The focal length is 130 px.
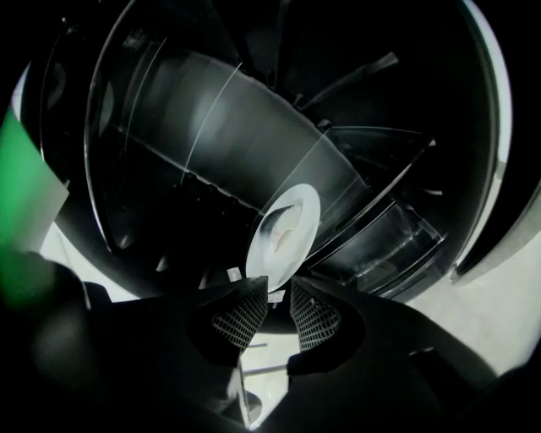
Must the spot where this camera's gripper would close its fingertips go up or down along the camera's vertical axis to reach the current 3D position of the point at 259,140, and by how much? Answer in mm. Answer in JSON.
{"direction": "up", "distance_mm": 218}

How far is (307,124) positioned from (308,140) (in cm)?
3.6

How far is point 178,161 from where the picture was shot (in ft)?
0.907

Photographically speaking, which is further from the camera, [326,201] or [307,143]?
[326,201]

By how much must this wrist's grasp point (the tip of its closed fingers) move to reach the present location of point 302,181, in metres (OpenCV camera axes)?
(0.075, -0.136, 0.214)

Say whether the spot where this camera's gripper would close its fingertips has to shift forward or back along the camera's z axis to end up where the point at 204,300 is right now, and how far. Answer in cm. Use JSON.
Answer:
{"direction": "back", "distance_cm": 5.3}

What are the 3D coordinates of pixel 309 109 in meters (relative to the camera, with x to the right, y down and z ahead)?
(0.063, -0.194, 0.196)

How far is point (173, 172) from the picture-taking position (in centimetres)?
26.2

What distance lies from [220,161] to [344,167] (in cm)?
31.4

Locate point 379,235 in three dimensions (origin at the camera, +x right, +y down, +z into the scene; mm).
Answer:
(255, 53, 262)

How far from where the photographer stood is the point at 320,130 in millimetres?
249

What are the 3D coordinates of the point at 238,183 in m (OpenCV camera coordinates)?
(-0.096, -0.077, 0.321)

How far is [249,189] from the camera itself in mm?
330

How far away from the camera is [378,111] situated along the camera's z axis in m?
0.092

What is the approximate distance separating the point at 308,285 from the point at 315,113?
275 millimetres

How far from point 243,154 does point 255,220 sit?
0.548 ft

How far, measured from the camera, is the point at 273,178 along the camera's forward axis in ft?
1.040

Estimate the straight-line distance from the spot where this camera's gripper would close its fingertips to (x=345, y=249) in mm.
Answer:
259

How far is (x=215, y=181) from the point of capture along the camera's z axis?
1.033ft

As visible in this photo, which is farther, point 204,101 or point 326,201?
point 326,201

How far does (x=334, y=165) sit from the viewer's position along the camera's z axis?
29.8 centimetres

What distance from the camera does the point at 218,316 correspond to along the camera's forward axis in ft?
0.172

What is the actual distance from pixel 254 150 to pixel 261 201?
0.136 meters

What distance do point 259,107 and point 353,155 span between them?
22.8cm
